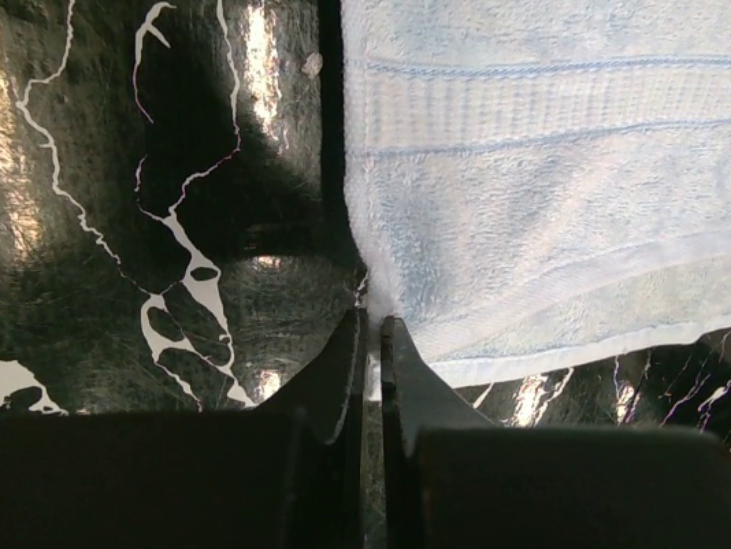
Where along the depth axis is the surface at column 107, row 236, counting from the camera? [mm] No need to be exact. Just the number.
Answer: 140
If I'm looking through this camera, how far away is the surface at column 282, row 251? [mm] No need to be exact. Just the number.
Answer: 161
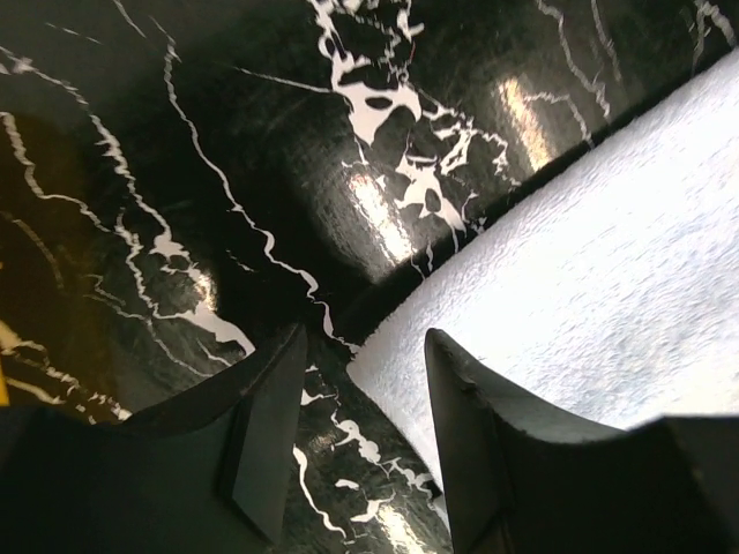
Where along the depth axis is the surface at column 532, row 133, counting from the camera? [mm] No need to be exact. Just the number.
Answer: 183
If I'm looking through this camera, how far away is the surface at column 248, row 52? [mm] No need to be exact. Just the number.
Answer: 152
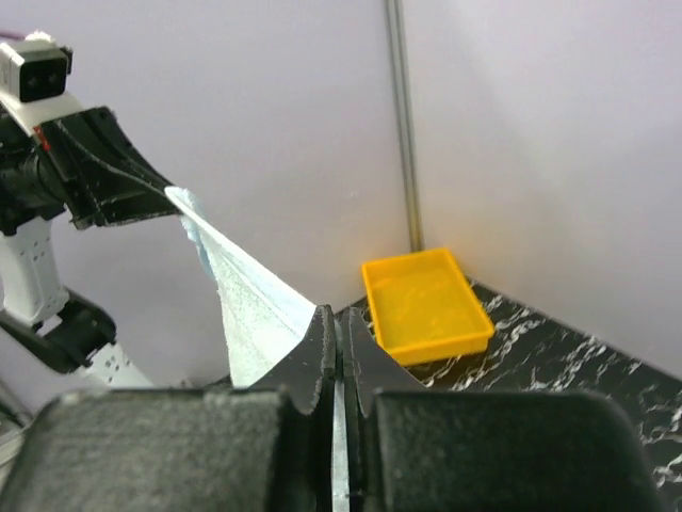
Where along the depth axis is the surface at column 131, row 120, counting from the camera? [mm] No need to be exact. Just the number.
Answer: 741
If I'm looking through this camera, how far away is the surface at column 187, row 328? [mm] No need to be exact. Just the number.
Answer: 945
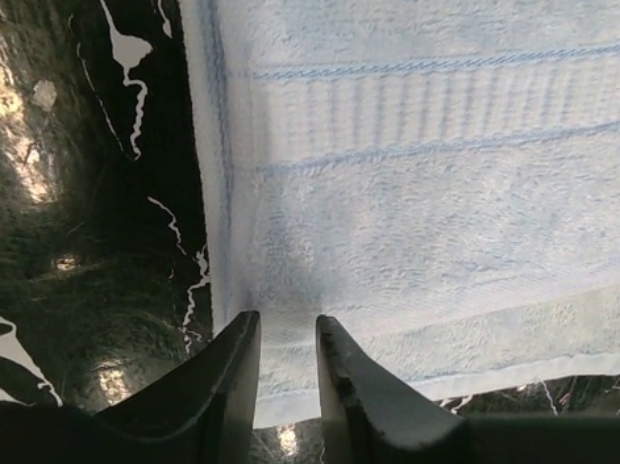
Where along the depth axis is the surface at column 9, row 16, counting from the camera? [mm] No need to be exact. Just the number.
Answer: 102
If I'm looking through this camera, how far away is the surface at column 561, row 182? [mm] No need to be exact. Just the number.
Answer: 152
